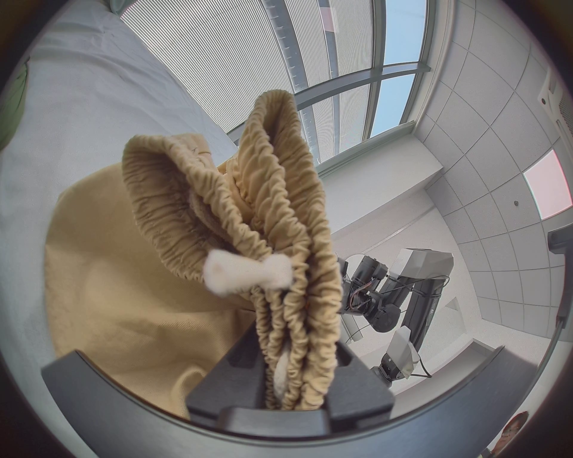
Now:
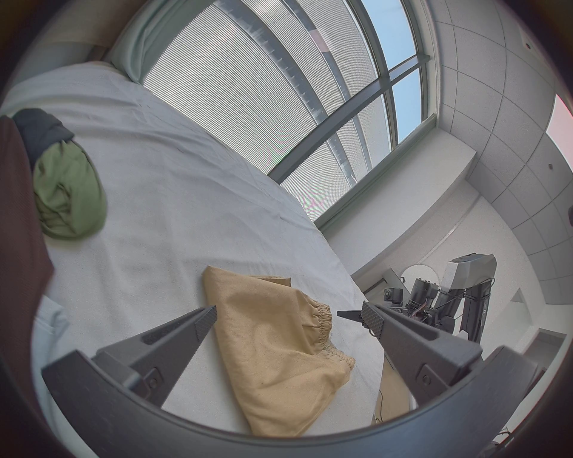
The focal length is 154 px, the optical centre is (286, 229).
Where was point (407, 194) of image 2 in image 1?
[366, 187]
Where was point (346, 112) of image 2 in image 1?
[328, 89]
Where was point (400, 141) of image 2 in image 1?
[372, 136]
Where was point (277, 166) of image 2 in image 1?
[240, 126]
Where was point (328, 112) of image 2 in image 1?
[310, 85]
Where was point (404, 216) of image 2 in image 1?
[358, 206]
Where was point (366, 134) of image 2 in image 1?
[341, 119]
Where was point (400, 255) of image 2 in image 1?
[347, 243]
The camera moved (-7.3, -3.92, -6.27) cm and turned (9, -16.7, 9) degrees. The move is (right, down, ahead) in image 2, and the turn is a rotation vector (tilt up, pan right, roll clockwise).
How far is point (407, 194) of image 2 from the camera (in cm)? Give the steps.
Same point in image 1: (366, 187)
Lens distortion: too large to triangulate
Estimated depth ≈ 169.1 cm
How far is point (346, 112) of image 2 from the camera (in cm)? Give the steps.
Same point in image 1: (328, 89)
Lens distortion: too large to triangulate
Estimated depth ≈ 116.8 cm
